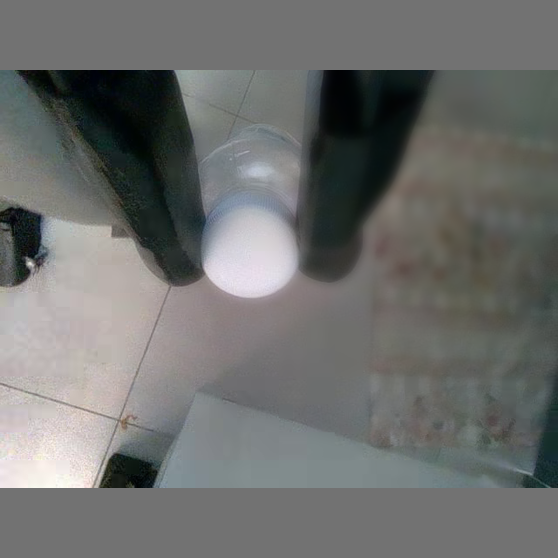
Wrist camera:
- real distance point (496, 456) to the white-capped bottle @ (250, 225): 31.7 inches
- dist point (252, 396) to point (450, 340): 15.4 inches
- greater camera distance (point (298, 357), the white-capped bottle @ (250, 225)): point (298, 357)
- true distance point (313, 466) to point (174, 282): 17.4 inches
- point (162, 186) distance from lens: 2.5 inches
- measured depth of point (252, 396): 24.6 inches
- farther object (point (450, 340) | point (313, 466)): point (450, 340)
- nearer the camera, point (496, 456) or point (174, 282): point (174, 282)
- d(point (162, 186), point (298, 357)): 23.7 inches
